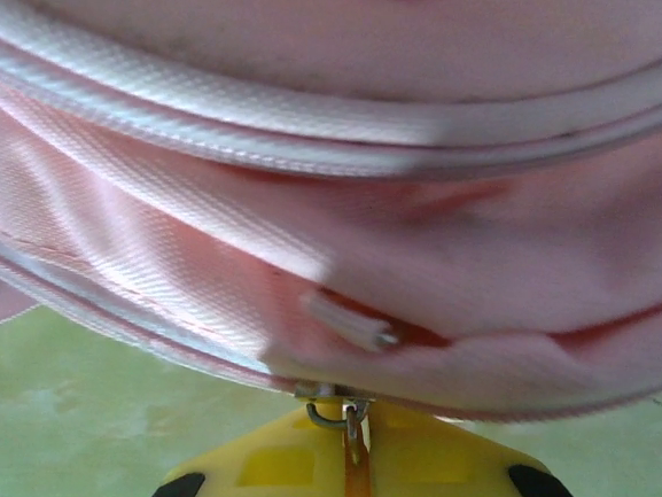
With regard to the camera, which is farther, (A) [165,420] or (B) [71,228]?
(A) [165,420]

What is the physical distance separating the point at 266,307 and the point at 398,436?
3.0 cm

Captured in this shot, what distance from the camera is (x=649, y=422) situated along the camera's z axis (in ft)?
0.46

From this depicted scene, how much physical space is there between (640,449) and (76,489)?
175 millimetres

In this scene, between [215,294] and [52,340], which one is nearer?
[215,294]

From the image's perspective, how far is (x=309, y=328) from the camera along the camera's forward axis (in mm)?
72

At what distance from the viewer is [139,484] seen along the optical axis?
136 millimetres

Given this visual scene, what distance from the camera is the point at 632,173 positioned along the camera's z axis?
0.08 m

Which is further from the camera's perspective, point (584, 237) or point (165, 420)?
point (165, 420)

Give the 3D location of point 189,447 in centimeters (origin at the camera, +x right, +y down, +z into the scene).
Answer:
(-4.3, 6.1, 13.8)

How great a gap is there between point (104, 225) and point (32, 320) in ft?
0.33

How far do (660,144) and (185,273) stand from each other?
3.33 inches

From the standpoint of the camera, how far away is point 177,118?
0.06 metres

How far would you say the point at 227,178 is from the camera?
0.07 m

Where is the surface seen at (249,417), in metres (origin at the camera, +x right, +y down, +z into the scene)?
(-0.025, 0.053, 0.140)

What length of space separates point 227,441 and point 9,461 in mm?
65

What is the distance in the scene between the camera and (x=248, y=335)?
0.07 meters

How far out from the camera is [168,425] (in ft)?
0.46

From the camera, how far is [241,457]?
0.230 feet

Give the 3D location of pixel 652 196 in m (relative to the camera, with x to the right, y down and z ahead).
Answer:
(0.056, -0.009, 0.076)

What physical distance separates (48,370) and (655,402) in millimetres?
196
